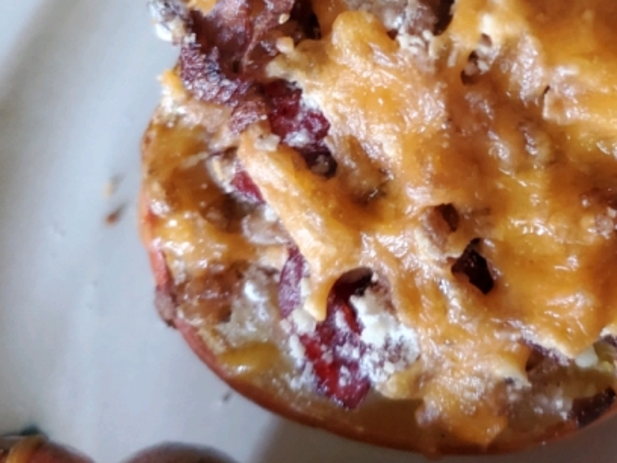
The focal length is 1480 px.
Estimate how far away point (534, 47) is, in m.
0.147
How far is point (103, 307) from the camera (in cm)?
21.2
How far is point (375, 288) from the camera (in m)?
0.160
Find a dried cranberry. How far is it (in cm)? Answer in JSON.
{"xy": [331, 333], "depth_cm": 16.6}
